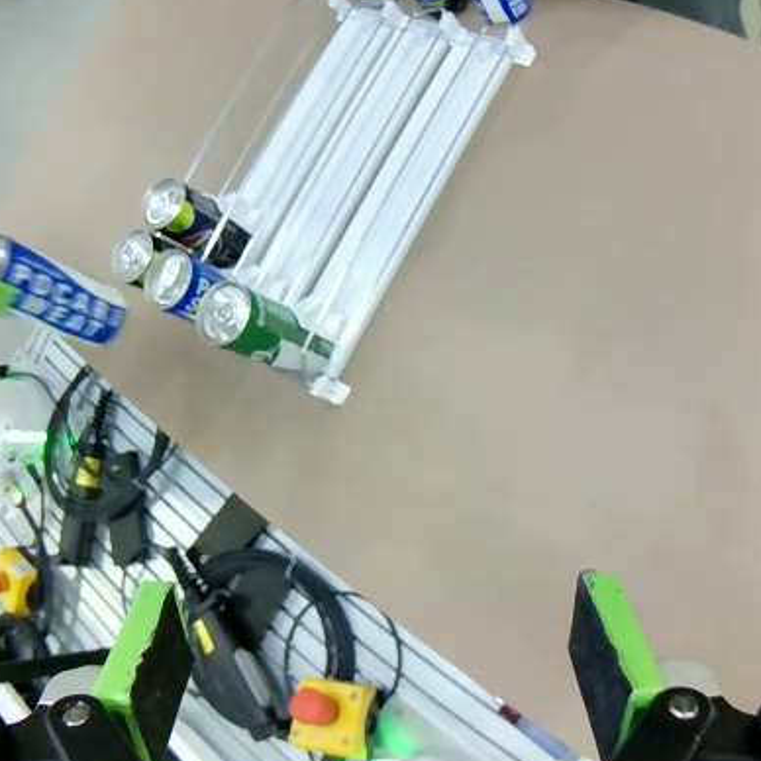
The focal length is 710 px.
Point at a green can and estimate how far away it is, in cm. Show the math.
Position in the image: (246, 322)
Edges: (252, 355), (278, 302)
Span in pixels = sqrt((278 - 252)**2 + (355 - 302)**2) = 59 px
Physical span ~ 4.7 cm
Depth = focal length * physical span / span in pixels = 710 * 4.7 / 59 = 56.6 cm
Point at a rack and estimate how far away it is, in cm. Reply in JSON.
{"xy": [342, 169], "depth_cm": 68.0}
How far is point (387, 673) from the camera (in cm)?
71.7
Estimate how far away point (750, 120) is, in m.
0.523
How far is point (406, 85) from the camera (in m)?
0.669
